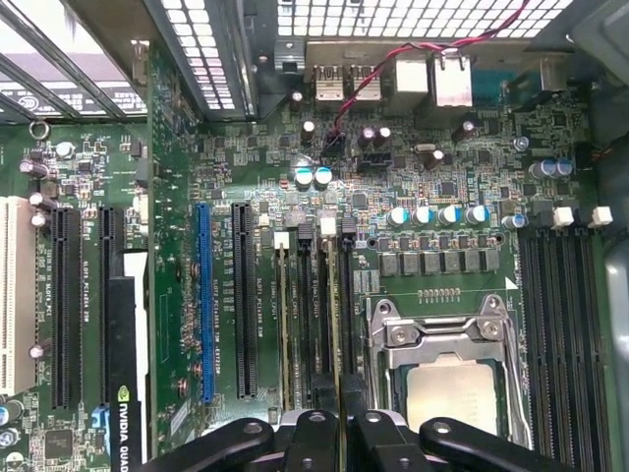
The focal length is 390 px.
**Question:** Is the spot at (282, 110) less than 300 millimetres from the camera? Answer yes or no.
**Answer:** Yes

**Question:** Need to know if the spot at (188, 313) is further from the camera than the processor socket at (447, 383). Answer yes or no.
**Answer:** No

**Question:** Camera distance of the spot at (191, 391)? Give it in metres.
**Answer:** 0.15 metres

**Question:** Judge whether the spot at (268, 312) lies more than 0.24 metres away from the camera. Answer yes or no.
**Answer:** No

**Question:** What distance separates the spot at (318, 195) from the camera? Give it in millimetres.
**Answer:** 193 millimetres

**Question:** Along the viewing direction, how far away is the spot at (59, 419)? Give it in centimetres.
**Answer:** 18 centimetres

